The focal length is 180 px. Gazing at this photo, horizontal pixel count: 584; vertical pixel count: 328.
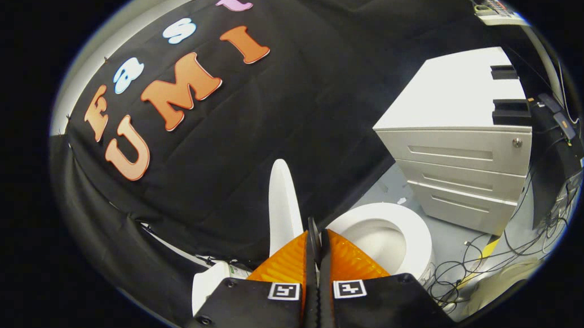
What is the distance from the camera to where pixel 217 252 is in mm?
1252

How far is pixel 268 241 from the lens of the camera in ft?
4.10

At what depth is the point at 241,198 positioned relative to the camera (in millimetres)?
1079

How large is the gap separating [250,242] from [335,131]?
1070 millimetres

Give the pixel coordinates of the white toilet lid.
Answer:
[283,202]

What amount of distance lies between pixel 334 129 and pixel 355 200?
2.073 feet

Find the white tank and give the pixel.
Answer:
[210, 283]

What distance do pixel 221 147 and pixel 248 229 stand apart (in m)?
0.66

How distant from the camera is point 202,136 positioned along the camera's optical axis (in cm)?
90.7

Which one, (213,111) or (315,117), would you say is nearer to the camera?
(213,111)

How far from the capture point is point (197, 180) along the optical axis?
3.184 ft

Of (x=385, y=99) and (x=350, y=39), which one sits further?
(x=385, y=99)

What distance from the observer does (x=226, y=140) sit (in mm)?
951

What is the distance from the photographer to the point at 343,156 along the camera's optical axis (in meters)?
1.16

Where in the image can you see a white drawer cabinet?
(459, 174)

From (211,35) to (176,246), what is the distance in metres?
1.66

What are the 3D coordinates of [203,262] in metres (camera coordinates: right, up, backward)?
(-0.779, -0.946, -1.215)

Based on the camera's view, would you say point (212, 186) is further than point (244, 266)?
No

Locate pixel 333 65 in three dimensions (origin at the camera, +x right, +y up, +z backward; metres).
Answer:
(0.237, 0.703, -0.973)

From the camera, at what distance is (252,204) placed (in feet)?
3.64
